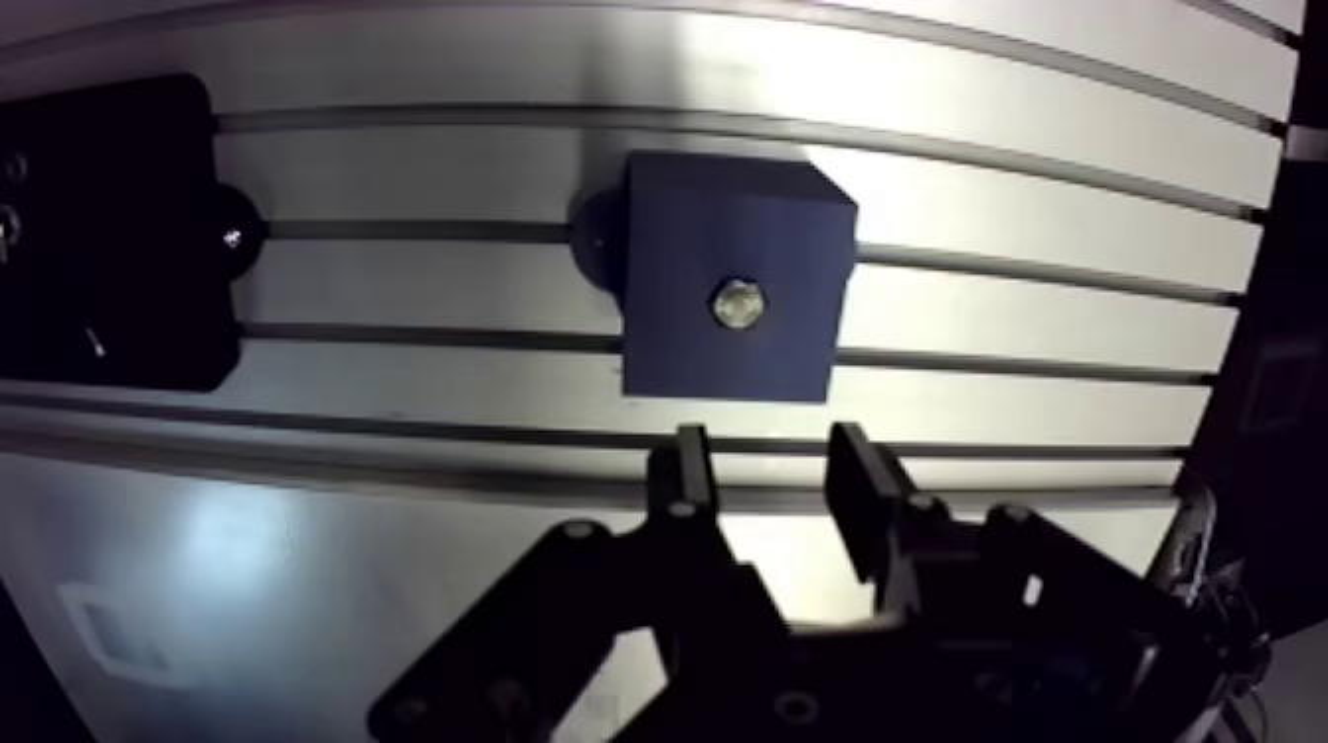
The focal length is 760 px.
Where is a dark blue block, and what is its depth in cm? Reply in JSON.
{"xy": [736, 218], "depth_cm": 23.6}
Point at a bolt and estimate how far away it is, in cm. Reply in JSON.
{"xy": [740, 301], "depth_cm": 24.5}
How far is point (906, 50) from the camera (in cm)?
27.2
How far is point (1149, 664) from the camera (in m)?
0.092
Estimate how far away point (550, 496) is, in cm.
36.4
